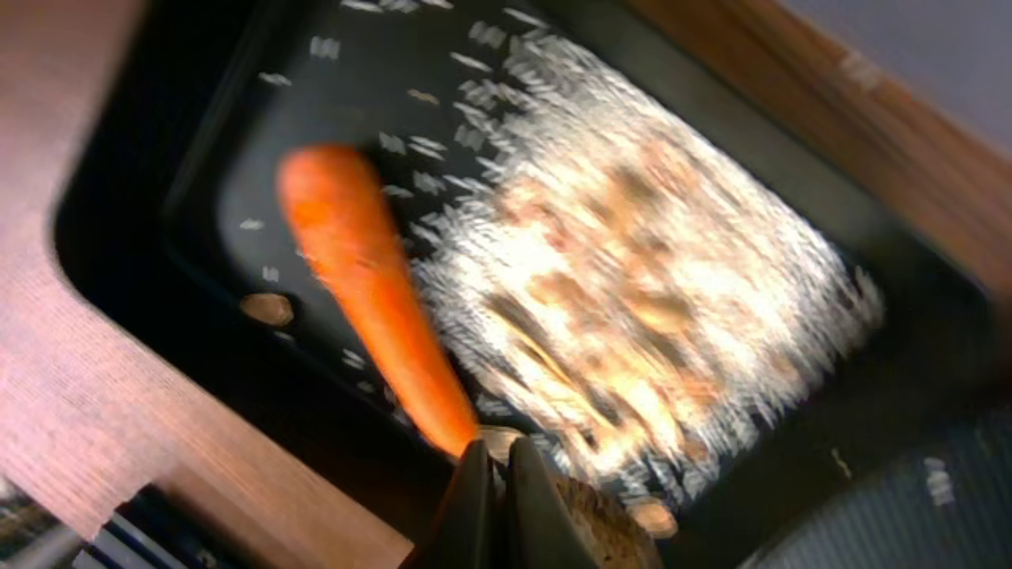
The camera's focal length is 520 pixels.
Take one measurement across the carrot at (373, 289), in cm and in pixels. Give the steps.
Real size ≈ 12.8 cm
Edges: (308, 147), (449, 453)
Size in the image = √((449 - 308)² + (453 - 147)²) = 337 px
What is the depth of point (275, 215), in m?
0.21
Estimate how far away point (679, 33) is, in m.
0.17
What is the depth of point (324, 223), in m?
0.17
